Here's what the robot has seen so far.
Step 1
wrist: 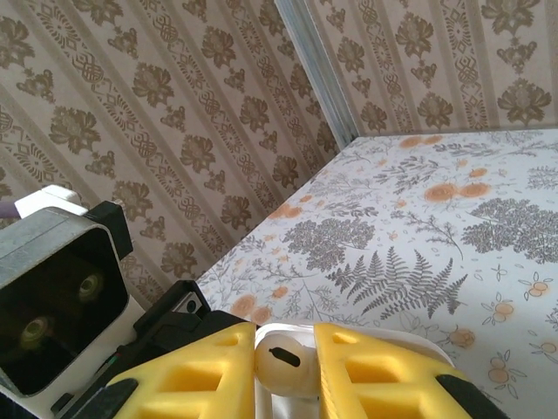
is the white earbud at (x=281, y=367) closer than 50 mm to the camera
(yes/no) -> No
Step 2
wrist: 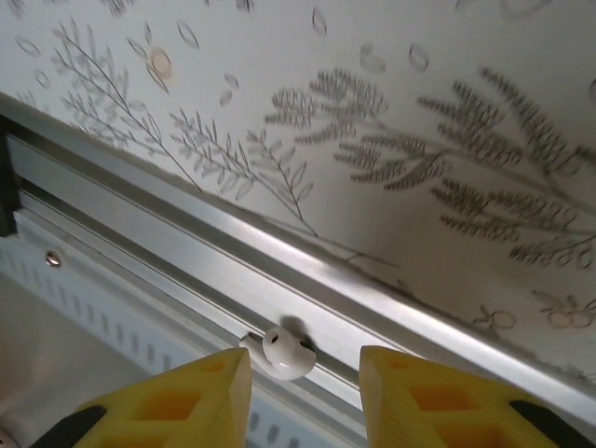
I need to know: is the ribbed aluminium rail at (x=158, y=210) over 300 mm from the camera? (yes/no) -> No
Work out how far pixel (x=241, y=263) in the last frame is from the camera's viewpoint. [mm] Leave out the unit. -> 135
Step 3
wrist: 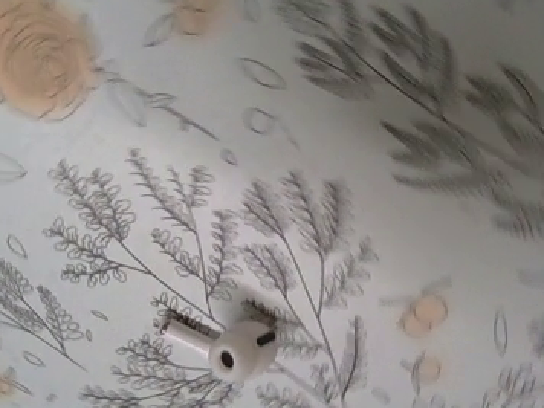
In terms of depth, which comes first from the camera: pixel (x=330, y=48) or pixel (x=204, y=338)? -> pixel (x=330, y=48)
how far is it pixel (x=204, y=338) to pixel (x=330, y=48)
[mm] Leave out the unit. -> 86
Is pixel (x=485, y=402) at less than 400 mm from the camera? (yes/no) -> Yes
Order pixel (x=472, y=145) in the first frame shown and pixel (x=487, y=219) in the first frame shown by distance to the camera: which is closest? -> pixel (x=487, y=219) in the first frame shown
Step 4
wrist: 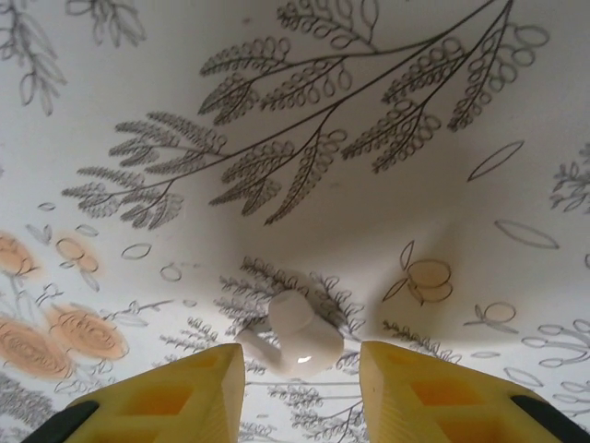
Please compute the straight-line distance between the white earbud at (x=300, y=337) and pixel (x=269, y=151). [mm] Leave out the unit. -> 47
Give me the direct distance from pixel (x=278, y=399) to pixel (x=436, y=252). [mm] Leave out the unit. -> 83
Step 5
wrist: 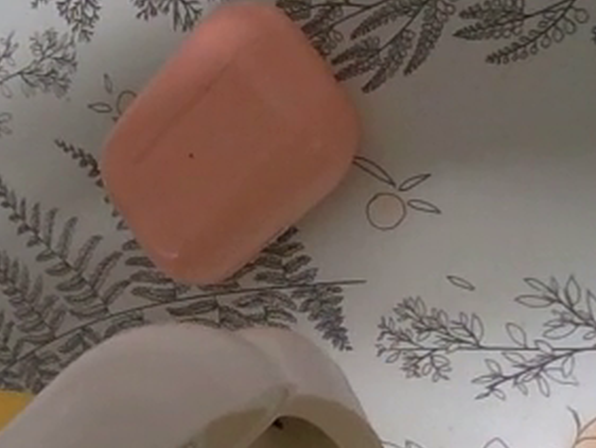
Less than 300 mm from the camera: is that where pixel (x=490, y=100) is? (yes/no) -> Yes
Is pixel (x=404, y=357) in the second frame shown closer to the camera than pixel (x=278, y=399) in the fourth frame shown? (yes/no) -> Yes
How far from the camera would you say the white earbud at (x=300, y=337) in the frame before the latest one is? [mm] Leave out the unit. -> 91
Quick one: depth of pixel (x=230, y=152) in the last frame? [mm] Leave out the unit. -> 172
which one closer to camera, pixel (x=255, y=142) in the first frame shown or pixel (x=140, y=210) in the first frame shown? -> pixel (x=140, y=210) in the first frame shown
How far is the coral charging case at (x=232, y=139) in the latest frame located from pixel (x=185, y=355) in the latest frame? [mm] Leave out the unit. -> 104
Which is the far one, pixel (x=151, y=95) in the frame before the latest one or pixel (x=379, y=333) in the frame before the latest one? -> pixel (x=379, y=333) in the frame before the latest one
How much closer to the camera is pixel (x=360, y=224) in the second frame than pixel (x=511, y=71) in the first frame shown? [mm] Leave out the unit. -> 380
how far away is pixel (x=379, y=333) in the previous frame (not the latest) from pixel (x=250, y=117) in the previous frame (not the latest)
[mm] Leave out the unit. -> 66
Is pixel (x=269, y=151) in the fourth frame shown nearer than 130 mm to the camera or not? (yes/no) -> Yes
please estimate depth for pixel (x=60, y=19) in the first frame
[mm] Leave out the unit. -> 482
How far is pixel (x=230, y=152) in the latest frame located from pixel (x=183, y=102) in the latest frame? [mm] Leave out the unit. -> 15
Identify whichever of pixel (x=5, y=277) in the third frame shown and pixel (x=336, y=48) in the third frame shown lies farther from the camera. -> pixel (x=5, y=277) in the third frame shown
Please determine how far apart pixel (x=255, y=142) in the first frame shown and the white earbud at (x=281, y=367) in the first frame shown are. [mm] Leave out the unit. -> 628
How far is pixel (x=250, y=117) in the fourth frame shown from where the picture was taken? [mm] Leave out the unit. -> 72
